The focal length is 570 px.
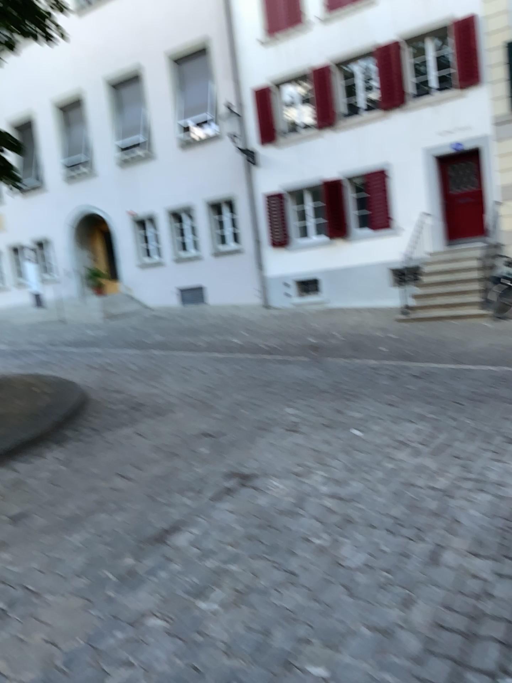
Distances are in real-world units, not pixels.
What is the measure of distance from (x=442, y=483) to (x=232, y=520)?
4.24 feet

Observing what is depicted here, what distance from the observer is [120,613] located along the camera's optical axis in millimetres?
2232

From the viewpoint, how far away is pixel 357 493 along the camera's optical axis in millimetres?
3299

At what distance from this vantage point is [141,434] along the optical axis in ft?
15.6

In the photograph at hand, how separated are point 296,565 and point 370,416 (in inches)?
102

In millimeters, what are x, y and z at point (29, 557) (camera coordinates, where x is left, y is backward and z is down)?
(1090, -2764, 1080)

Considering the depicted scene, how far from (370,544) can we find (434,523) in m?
0.40

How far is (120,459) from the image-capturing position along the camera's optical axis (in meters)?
4.16

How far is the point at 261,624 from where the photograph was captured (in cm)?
212

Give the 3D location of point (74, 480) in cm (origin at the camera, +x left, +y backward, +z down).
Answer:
(119, -377, 96)

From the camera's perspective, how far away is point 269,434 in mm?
4590

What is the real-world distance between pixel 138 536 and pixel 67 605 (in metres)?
0.61

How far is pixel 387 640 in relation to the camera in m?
1.98

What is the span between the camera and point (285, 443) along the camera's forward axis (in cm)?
436

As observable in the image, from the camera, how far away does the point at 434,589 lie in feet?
7.45

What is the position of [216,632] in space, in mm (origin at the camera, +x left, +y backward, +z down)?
(142, -2086, 1087)

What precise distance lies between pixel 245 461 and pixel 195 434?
2.75 feet
